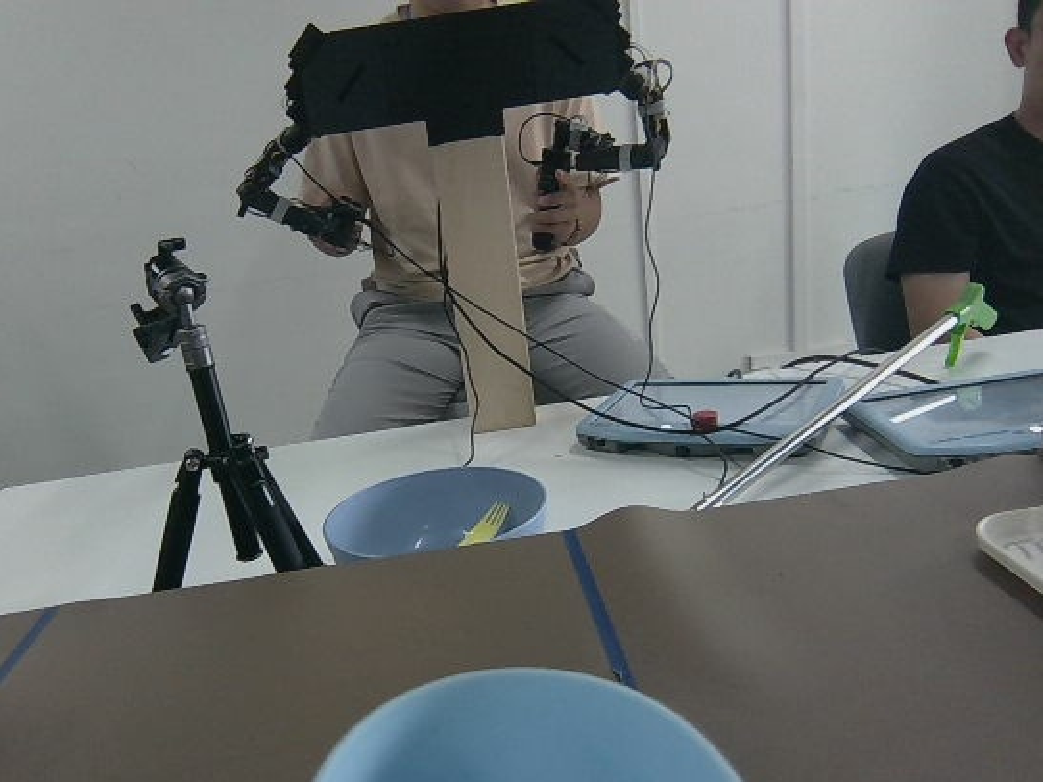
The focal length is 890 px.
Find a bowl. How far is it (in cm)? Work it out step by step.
Position in the image: (423, 510)
Edge pixels: (324, 527), (544, 492)
Span in pixels = √((544 - 324)² + (527 - 492)²) = 223 px
Real span ≈ 19.4 cm
Distance = focal length × real span / span in pixels = 890 × 19.4 / 223 = 77.4 cm
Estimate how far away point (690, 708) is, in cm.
45.9
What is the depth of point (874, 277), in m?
1.584
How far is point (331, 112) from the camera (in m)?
1.127
